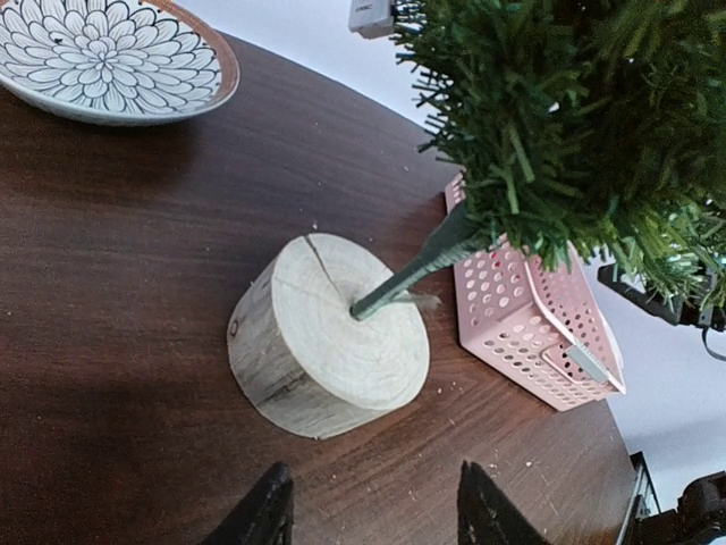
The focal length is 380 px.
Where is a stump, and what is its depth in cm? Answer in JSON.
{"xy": [321, 371], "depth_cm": 14.6}
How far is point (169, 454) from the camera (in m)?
0.130
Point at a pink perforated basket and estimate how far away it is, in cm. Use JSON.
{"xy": [533, 323], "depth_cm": 27.6}
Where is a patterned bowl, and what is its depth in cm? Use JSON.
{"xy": [92, 61], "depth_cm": 18.7}
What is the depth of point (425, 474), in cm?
21.5
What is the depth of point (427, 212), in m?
0.424
